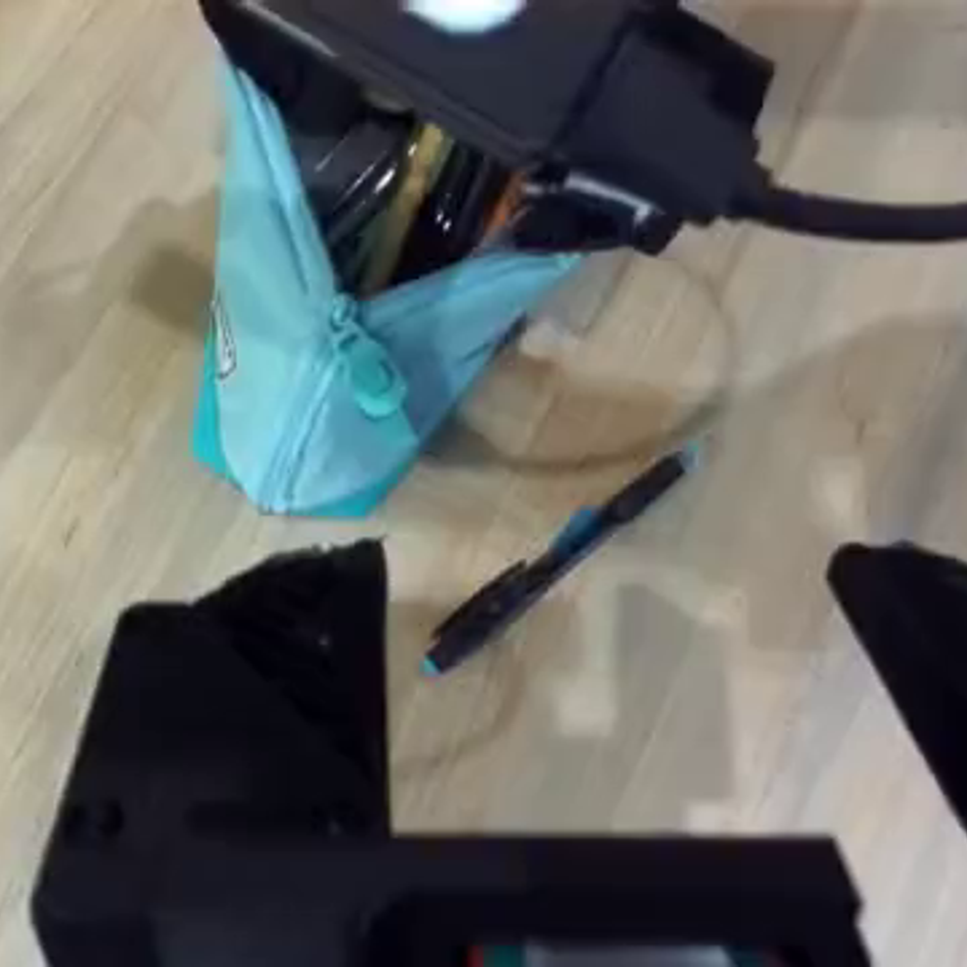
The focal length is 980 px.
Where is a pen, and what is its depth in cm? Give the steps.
Pixel: (495, 605)
Edge pixels: (422, 669), (677, 451)
Size in pixels = sqrt((677 - 422)**2 + (669 - 451)**2) = 335 px
Physical size ~ 13.5 cm
Depth = focal length * physical size / size in pixels = 980 * 13.5 / 335 = 39.5 cm
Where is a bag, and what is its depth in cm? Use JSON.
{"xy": [339, 374], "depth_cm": 30.5}
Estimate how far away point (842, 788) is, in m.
0.374
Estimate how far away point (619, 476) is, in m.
0.399
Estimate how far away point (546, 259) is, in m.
0.334
